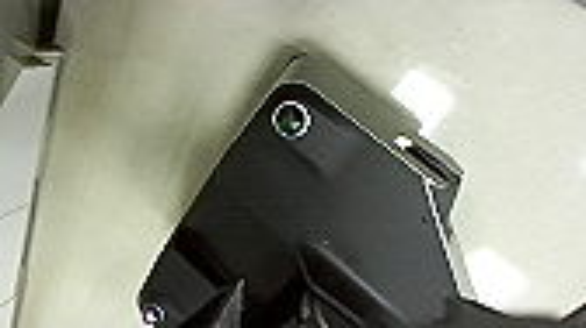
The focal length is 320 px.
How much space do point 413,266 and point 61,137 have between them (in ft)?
3.40

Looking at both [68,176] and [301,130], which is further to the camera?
[68,176]

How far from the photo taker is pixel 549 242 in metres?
0.70

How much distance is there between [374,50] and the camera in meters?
0.66

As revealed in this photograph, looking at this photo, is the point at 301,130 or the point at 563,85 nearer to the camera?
the point at 301,130

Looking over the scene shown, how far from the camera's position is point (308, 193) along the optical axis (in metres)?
0.48

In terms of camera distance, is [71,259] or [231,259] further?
[71,259]

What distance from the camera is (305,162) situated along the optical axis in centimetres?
46.4

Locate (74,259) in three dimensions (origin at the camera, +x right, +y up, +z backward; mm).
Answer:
(-796, -353, -1152)

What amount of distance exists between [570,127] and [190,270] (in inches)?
31.66

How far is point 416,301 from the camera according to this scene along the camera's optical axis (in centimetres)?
45.6

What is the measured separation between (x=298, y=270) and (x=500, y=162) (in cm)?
49.3

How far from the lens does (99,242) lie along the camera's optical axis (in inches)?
42.42

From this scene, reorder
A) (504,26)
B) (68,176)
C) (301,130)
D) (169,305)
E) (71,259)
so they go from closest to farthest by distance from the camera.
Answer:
1. (301,130)
2. (504,26)
3. (169,305)
4. (68,176)
5. (71,259)

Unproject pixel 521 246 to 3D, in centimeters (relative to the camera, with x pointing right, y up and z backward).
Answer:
(52.1, -18.7, -71.6)

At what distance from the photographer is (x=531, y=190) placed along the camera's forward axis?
2.211 feet

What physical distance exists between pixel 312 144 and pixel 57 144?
2.996ft

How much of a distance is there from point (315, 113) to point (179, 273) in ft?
1.45

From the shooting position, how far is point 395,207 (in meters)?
0.43

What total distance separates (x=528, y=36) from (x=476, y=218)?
1.274 ft

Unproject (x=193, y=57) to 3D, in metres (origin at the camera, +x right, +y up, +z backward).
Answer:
(-0.238, 0.257, -0.761)

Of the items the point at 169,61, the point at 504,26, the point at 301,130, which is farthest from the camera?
the point at 169,61

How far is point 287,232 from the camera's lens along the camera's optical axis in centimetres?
51.2
